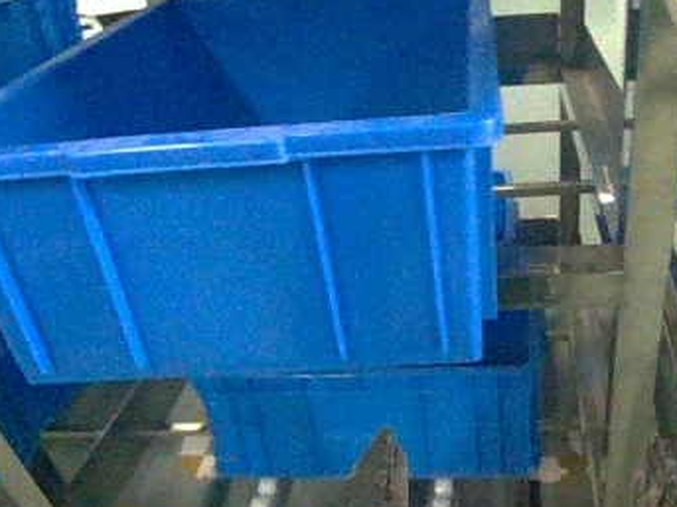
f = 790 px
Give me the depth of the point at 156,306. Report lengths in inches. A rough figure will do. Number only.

20

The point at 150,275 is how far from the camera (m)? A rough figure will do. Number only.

0.50

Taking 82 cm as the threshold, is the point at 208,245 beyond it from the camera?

No

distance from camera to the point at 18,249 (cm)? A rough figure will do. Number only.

50

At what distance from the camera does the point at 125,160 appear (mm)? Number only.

448

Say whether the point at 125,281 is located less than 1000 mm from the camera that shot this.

Yes

